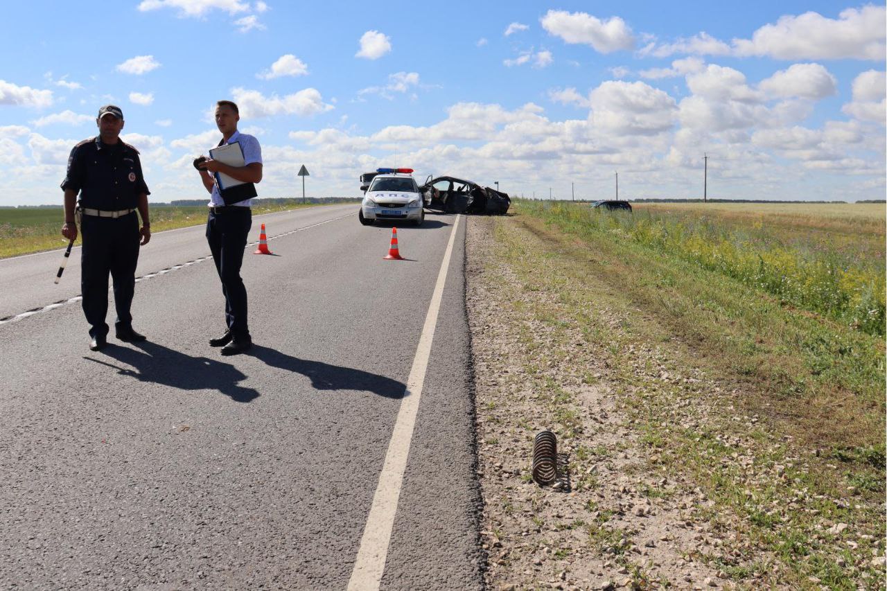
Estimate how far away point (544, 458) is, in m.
4.109
